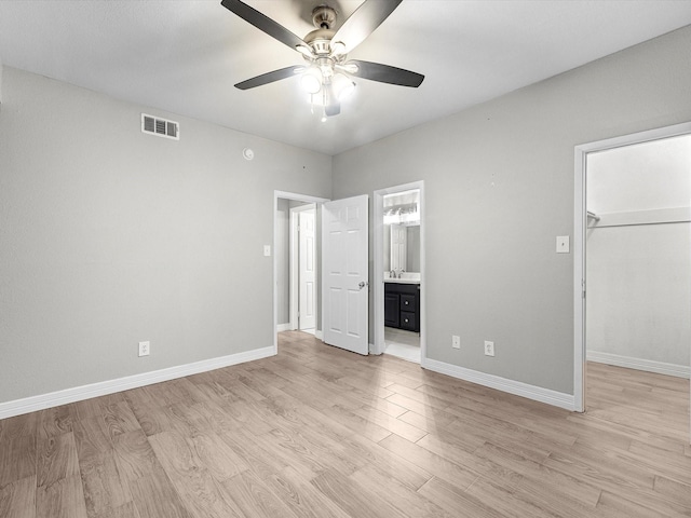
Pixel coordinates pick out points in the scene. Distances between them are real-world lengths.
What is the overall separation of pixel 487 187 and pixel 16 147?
4.01m

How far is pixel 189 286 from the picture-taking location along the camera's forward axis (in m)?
3.51

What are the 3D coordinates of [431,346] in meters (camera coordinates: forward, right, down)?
(3.59, 0.93, 0.96)

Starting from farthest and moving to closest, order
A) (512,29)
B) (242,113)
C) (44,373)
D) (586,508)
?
(242,113) > (44,373) > (512,29) > (586,508)

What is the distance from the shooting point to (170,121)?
3365 mm

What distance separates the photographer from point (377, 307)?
13.9 ft

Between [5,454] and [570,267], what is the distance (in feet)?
13.5

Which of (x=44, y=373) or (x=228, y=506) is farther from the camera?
(x=44, y=373)

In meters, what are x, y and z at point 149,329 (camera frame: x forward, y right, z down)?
(3.24, -1.92, 0.69)

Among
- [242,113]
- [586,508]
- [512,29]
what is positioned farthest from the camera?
[242,113]

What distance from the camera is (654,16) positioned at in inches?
80.1

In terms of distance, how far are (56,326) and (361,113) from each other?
3.36 m

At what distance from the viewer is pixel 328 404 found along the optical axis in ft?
9.11

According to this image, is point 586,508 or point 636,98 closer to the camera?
point 586,508

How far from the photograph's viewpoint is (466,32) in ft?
7.13

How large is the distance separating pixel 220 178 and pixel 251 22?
2.32 metres

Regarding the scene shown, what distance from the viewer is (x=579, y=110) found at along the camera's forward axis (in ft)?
8.56

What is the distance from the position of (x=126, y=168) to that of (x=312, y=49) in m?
2.21

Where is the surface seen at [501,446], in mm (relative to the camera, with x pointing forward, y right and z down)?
(2125, 1002, 1203)

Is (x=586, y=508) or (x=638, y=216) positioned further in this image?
(x=638, y=216)

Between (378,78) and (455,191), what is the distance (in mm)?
1648

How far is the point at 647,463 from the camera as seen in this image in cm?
195

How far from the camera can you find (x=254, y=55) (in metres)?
2.43
